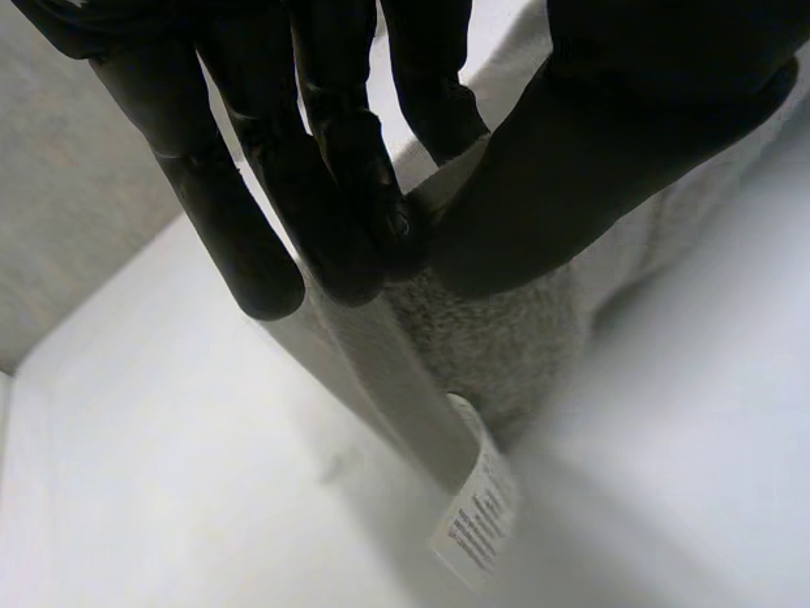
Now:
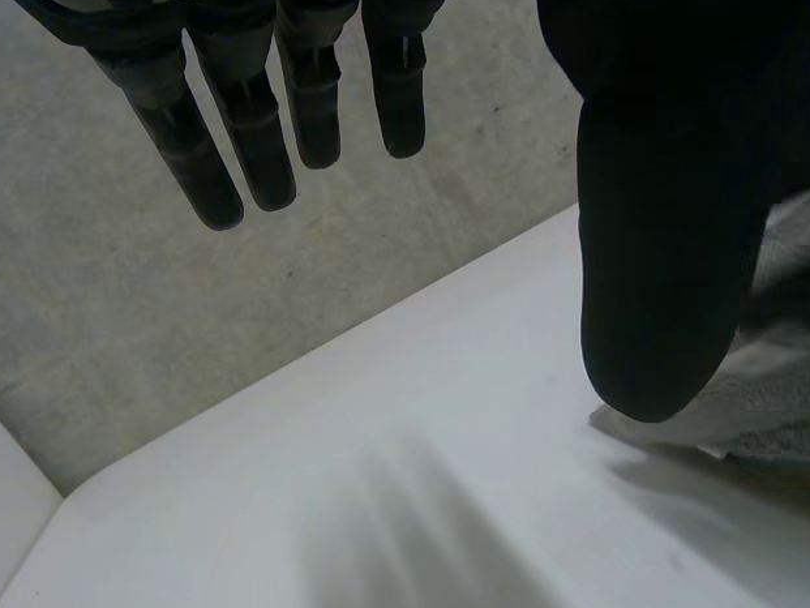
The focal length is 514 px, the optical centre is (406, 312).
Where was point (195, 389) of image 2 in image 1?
[97, 258]
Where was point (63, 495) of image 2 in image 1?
[9, 375]
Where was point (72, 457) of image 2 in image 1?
[2, 343]
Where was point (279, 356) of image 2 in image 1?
[167, 213]
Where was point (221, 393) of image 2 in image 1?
[123, 257]
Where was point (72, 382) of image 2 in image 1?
out of view
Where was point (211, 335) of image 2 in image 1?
[96, 206]
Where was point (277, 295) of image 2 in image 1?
[147, 155]
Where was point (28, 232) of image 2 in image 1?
out of view
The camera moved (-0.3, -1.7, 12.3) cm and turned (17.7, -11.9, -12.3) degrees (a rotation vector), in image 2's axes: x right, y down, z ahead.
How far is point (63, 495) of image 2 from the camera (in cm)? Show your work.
In image 1: (9, 375)
Lens distortion: small
Without the rotation = (9, 375) rotated by (-17.7, 11.9, 12.3) degrees = (120, 455)
Parallax in x = 120 − 63 = 57 px
Pixels from centre = 120 − 406 = -286 px
Depth = (focal length × move right − pixels from centre × move ahead) / parallax = (514 × (-0.3) − (-286) × 12.3) / 57 = (-154.2 − (-3517.8)) / 57 = 3363.6 / 57 = 59.0 cm
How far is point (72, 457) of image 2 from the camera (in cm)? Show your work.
In image 1: (2, 343)
Lens distortion: small
Without the rotation = (2, 343) rotated by (-17.7, 11.9, 12.3) degrees = (127, 424)
Parallax in x = 127 − 72 = 55 px
Pixels from centre = 127 − 406 = -279 px
Depth = (focal length × move right − pixels from centre × move ahead) / parallax = (514 × (-0.3) − (-279) × 12.3) / 55 = (-154.2 − (-3431.7)) / 55 = 3277.5 / 55 = 59.6 cm
